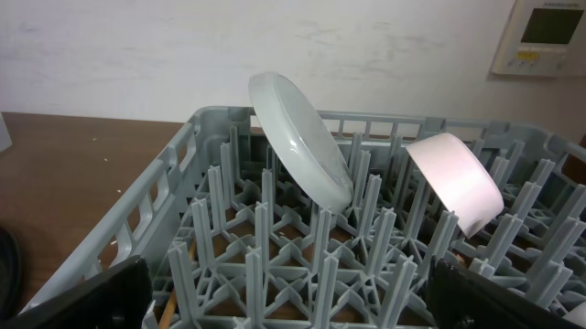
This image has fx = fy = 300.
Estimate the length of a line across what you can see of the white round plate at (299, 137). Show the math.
Actual size ≈ 15.9 cm
Edge pixels: (260, 74), (343, 208)
Size in pixels = √((343 - 260)² + (208 - 74)²) = 158 px
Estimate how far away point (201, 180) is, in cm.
41.2
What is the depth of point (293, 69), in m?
0.56
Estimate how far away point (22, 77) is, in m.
0.59
